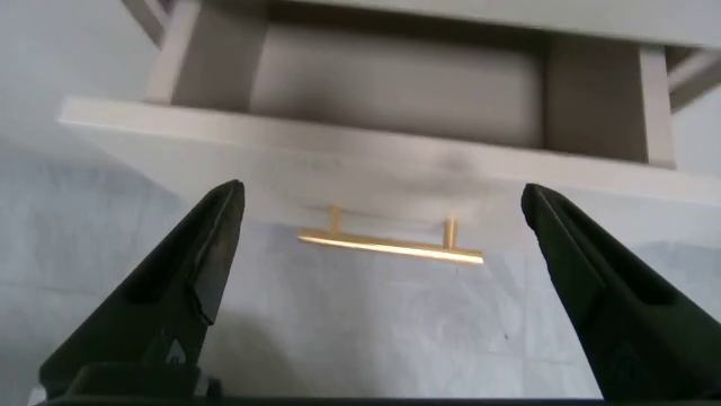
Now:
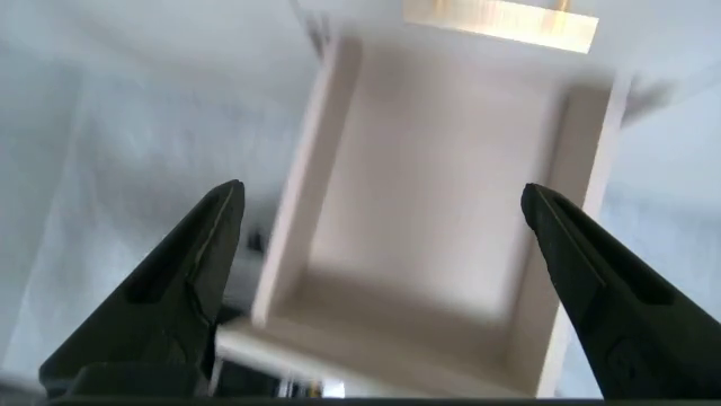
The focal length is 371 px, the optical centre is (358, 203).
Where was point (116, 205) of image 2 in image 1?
out of view
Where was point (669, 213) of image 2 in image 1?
[650, 250]
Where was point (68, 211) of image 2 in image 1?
out of view
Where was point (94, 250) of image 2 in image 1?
out of view
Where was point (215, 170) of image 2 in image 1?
[78, 269]
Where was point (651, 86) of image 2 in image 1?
out of view
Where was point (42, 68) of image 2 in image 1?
out of view
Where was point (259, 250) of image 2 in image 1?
hidden
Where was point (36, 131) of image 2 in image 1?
out of view
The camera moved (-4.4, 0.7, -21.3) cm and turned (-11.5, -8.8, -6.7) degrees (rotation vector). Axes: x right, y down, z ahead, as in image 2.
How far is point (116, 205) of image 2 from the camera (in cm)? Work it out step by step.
In image 1: out of view, so can't triangulate
Depth ≈ 107.9 cm
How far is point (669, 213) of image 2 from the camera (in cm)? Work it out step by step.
In image 1: (650, 250)
Lens distortion: small
Corrected for the turn = (650, 250) rotated by (11.5, 8.8, 6.7) degrees = (745, 219)
Parallax in x = 745 - 669 = 76 px
Pixels from centre = 745 - 358 = 387 px
Depth = (focal length · move right - pixels from centre · move ahead) / parallax = (371 · (-4.4) - 387 · (-21.3)) / 76 = (-1632.4 - (-8243.1)) / 76 = 6610.7 / 76 = 87.0 cm
